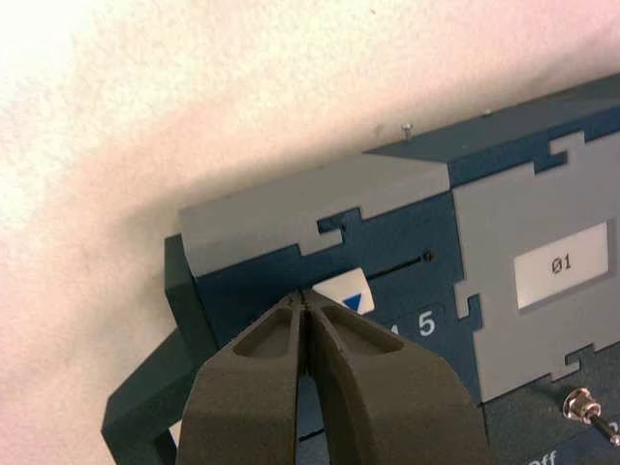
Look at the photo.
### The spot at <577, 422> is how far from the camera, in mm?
214 millimetres.

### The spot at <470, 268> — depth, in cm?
17.3 centimetres.

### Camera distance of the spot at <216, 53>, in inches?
8.0 inches.

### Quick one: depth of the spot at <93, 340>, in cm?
21.4 centimetres.

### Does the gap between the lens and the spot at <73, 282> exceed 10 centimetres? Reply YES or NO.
YES.

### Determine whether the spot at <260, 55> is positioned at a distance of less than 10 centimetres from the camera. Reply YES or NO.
NO.

